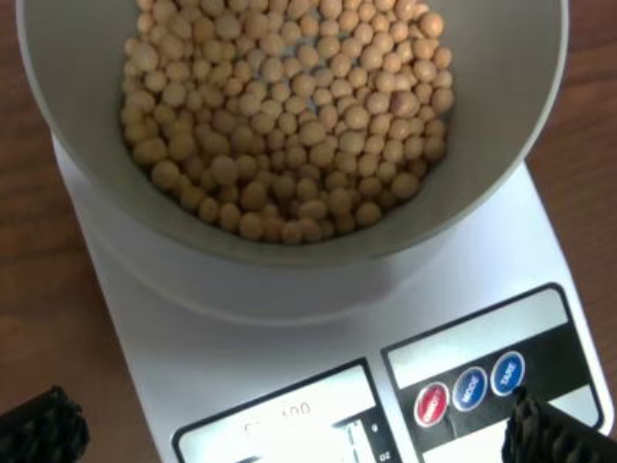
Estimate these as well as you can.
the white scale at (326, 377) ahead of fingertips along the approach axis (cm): 5
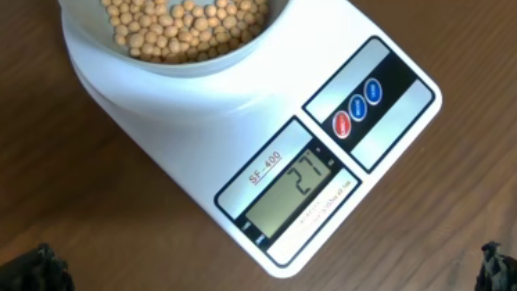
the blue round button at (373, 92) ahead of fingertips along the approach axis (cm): 18
